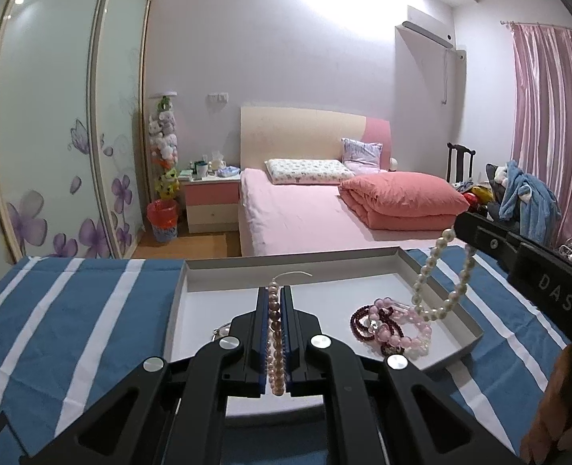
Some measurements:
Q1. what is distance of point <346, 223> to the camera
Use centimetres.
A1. 125.2 cm.

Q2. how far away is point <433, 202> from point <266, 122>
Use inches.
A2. 57.1 in.

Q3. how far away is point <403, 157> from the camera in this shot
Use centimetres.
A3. 239.3 cm.

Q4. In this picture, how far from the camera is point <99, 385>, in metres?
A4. 0.146 m.

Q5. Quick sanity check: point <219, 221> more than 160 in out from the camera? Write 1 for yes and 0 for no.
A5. 0

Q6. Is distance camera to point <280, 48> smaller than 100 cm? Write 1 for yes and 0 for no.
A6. 0

